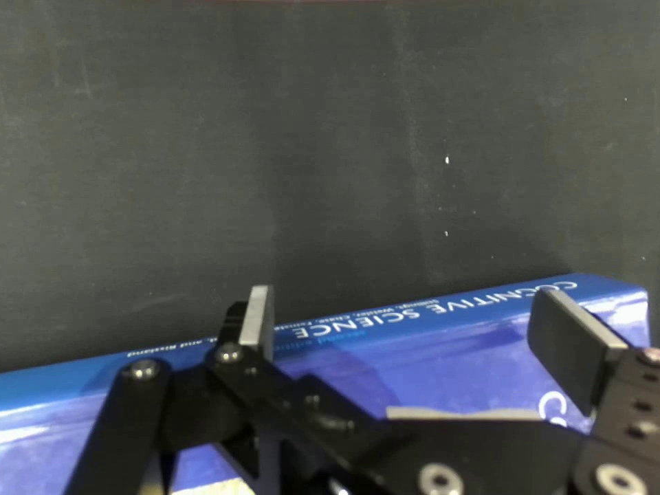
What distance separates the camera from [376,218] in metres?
0.202

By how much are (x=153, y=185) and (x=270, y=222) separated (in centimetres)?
4.5

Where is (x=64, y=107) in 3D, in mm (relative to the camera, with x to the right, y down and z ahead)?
(-93, -49, 173)

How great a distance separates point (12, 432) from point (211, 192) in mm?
98

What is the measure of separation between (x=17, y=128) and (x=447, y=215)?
0.164 m

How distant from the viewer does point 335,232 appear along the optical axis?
199mm

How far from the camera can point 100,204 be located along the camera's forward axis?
17.7cm

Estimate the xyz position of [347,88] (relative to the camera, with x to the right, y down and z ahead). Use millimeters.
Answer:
(7, -63, 197)

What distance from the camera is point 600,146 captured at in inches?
8.87

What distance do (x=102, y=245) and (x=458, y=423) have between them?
138 millimetres

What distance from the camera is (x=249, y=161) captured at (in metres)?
0.189

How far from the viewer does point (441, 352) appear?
16.5 cm

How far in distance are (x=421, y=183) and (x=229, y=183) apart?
0.255ft

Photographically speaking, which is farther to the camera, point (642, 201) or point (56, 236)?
point (642, 201)

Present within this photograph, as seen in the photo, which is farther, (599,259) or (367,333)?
(599,259)

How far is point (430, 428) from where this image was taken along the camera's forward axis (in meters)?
0.094

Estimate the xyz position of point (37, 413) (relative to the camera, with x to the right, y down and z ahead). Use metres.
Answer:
(-0.082, 0.047, 0.138)

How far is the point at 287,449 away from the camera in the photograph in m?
0.093

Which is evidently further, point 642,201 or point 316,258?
point 642,201

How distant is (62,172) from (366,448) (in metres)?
0.149

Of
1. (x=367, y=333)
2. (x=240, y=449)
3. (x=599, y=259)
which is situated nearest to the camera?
(x=240, y=449)

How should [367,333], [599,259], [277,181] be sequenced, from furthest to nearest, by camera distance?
[599,259] > [277,181] > [367,333]

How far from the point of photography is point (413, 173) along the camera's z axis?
205 millimetres
